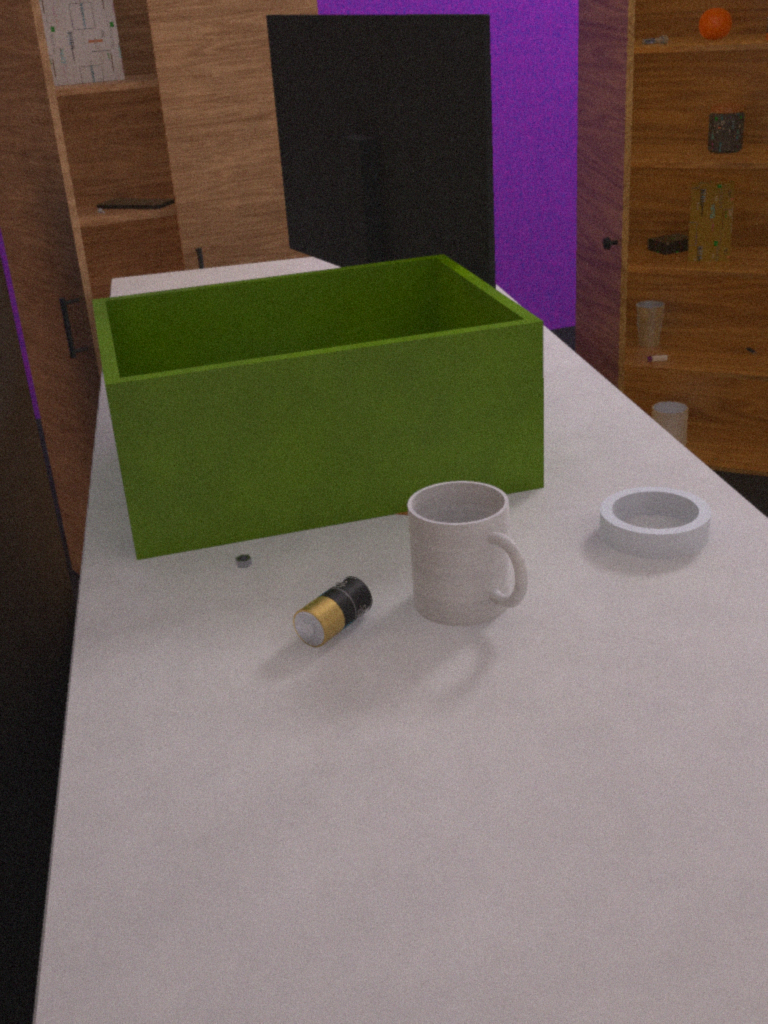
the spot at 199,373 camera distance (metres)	0.980
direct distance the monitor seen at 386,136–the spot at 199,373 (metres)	0.572
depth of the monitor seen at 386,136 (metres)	1.404
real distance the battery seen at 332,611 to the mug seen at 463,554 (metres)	0.111
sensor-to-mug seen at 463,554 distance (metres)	0.870
